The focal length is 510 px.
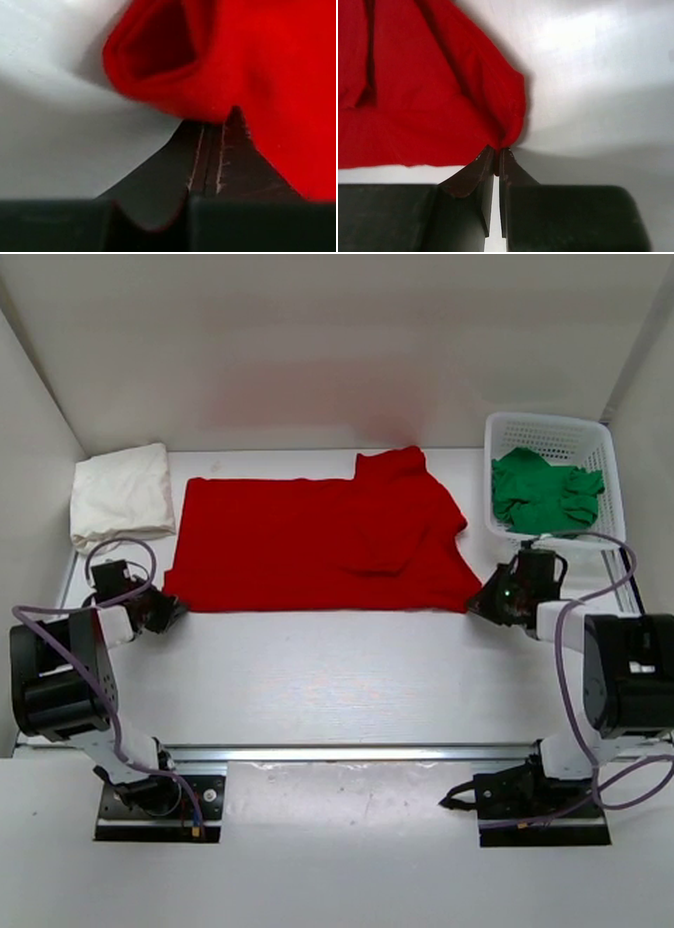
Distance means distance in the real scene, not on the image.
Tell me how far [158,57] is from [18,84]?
33mm

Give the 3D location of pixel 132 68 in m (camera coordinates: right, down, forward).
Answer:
(-0.008, -0.014, 0.125)

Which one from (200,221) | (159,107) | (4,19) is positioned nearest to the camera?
(200,221)

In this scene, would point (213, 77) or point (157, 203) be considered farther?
point (213, 77)

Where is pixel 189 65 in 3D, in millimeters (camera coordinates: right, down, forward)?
(5, -15, 126)

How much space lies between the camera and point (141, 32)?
0.398 feet

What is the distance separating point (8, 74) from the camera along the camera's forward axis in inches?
4.42

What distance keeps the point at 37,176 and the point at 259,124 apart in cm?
6.9

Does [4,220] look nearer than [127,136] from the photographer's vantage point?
Yes

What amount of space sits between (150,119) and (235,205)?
0.351 ft

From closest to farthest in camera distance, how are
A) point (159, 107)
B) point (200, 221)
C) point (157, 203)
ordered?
point (200, 221) → point (157, 203) → point (159, 107)

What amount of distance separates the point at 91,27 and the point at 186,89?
27mm

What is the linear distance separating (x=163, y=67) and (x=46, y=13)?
0.033 metres

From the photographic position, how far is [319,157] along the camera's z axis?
19.4cm

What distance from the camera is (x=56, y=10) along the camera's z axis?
11.0 centimetres

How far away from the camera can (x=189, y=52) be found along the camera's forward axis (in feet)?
0.433

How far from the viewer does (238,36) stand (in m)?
0.132

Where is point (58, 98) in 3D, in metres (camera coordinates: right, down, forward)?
(-0.025, -0.007, 0.122)

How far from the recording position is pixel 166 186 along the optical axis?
0.289 ft

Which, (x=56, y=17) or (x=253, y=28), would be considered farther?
(x=253, y=28)

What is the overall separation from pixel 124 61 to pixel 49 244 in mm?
90

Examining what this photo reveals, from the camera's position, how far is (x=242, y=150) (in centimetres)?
10.5

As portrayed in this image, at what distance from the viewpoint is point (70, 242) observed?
1.43 inches
